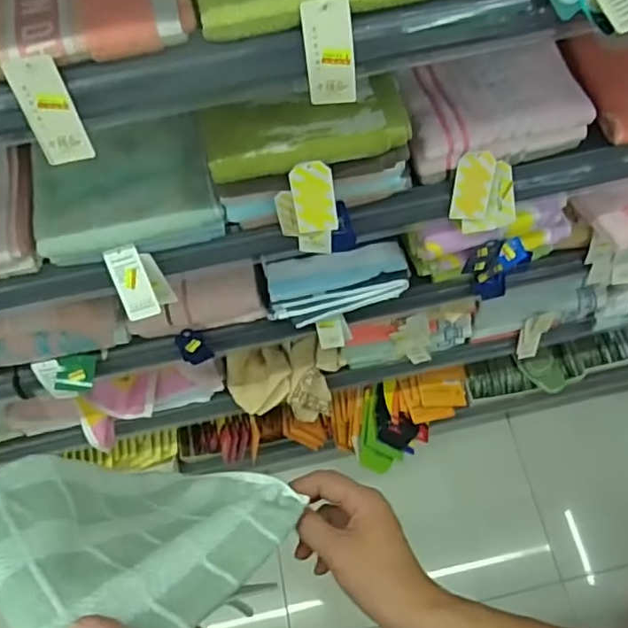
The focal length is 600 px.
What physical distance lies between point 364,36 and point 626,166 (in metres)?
0.388

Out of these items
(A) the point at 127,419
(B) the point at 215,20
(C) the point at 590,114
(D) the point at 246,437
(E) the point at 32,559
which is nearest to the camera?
(E) the point at 32,559

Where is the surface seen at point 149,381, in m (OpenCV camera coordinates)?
(-0.300, 0.122, 1.130)

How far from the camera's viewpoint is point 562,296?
1063mm

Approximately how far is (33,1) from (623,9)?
419mm

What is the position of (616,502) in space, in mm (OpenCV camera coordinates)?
(911, 568, 1788)

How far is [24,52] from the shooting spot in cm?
41.4

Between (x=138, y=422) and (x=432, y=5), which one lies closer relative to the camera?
(x=432, y=5)

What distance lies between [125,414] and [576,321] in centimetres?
86.3

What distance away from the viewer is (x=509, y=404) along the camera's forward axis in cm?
150.9

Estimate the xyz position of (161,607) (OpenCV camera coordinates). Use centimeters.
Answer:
(-8.8, 17.0, 36.4)

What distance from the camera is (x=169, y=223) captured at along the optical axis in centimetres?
62.3

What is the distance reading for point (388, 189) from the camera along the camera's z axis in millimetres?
630

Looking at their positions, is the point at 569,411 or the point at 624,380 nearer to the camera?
the point at 624,380

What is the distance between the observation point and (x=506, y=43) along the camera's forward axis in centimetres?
44.4

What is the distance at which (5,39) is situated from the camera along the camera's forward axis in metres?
0.416

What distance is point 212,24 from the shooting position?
41.6cm

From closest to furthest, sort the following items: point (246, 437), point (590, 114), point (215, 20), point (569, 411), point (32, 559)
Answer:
point (32, 559) < point (215, 20) < point (590, 114) < point (246, 437) < point (569, 411)

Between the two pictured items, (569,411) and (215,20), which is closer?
(215,20)

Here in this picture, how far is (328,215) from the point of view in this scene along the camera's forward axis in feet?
1.943

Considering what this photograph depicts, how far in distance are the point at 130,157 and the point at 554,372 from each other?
106.0cm

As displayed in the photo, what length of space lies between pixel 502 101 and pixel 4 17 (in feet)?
1.460

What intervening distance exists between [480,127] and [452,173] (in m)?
0.069
